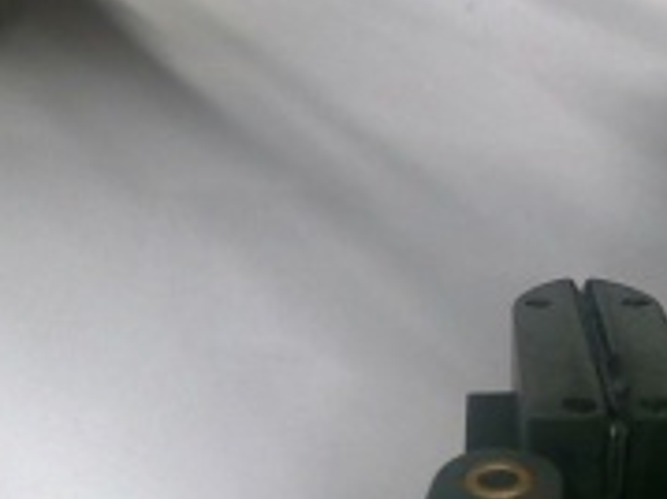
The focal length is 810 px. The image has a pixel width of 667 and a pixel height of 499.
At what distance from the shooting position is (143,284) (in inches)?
5.51

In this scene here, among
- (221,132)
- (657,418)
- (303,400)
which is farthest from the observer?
(221,132)

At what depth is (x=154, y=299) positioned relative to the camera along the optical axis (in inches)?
5.44

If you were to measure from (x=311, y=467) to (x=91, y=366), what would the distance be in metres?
0.038

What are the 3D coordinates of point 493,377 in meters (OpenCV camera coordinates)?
(0.025, 0.020, 0.122)

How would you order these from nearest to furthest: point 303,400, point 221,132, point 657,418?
point 657,418 < point 303,400 < point 221,132

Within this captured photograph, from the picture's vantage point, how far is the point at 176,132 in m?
0.160

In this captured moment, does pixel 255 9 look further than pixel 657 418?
Yes

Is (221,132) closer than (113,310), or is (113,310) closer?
(113,310)

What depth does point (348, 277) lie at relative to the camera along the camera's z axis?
13.6 centimetres

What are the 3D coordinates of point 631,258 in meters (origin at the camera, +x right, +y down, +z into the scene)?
(0.050, 0.001, 0.131)

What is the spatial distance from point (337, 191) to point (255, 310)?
2.7 cm

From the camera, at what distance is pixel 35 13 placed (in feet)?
0.604

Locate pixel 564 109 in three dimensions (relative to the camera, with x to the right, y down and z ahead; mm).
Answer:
(45, -27, 153)

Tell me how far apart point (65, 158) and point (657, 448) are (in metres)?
0.123

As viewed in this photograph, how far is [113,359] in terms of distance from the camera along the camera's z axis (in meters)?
0.132

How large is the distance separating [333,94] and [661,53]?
67mm

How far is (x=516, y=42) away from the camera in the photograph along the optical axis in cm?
16.5

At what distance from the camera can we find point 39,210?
0.152 m

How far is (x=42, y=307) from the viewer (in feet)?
0.459

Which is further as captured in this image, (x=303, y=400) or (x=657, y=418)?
(x=303, y=400)

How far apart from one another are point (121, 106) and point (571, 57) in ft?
0.288

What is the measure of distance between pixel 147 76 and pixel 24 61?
0.95 inches
